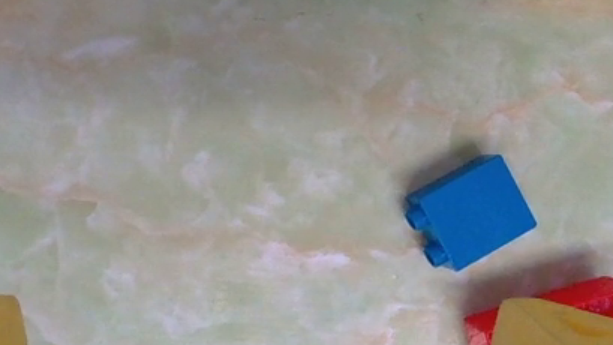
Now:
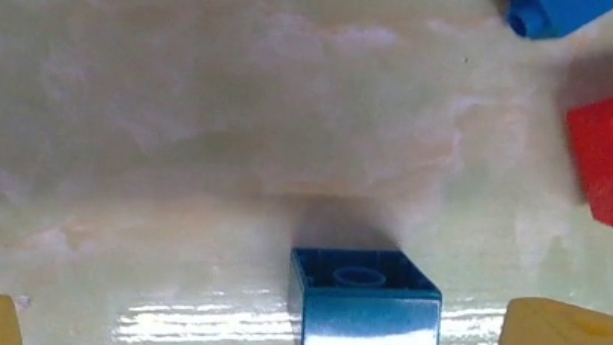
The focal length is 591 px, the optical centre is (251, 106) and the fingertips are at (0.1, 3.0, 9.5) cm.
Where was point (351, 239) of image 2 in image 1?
out of view
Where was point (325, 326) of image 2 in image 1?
out of view
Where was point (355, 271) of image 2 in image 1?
out of view
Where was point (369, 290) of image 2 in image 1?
out of view
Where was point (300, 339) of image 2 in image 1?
out of view
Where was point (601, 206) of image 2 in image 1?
out of view
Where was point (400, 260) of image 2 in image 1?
out of view
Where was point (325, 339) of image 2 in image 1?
out of view
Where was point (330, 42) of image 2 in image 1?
[304, 263]
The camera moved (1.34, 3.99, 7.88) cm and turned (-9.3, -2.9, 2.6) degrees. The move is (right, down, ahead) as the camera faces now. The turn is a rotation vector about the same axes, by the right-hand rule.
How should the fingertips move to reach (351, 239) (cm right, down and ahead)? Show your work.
In image 1: out of view, so can't triangulate
Depth ~ 16.4 cm
Right of the camera = (x - centre x) * depth / focal length = (351 - 251) * 16.4 / 591 = 2.8 cm
Down from the camera = (y - centre y) * depth / focal length = (239 - 106) * 16.4 / 591 = 3.7 cm
Offset = (right, down, depth) - fingertips = (2.8, 3.7, 16.4) - (0.1, 3.0, 9.5) = (2.7, 0.7, 6.9) cm
Between the fingers? no
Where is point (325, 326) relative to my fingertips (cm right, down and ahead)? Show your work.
In image 1: out of view, so can't triangulate
Depth ~ 13.3 cm
Right of the camera = (x - centre x) * depth / focal length = (325 - 251) * 13.3 / 591 = 1.7 cm
Down from the camera = (y - centre y) * depth / focal length = (326 - 106) * 13.3 / 591 = 5.0 cm
Offset = (right, down, depth) - fingertips = (1.7, 5.0, 13.3) - (0.1, 3.0, 9.5) = (1.6, 2.0, 3.8) cm
Between the fingers? no
